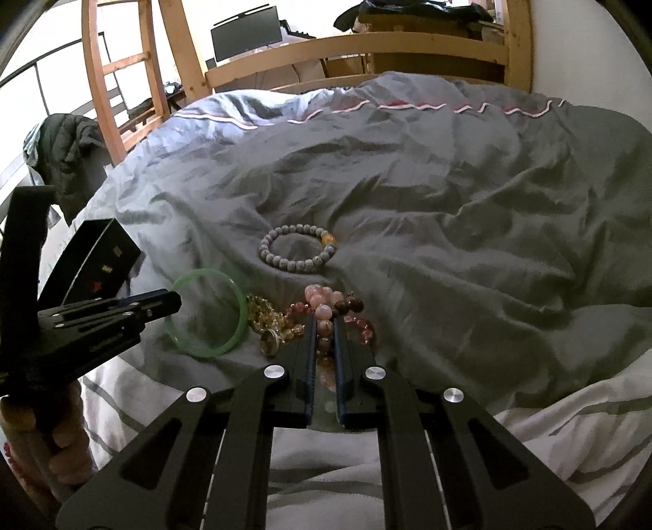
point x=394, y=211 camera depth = 22.6 cm.
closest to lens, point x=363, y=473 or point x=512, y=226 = Point x=363, y=473.
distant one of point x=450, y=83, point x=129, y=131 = Point x=129, y=131.
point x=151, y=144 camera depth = 39.6 cm.
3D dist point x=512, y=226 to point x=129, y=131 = 255.4 cm.
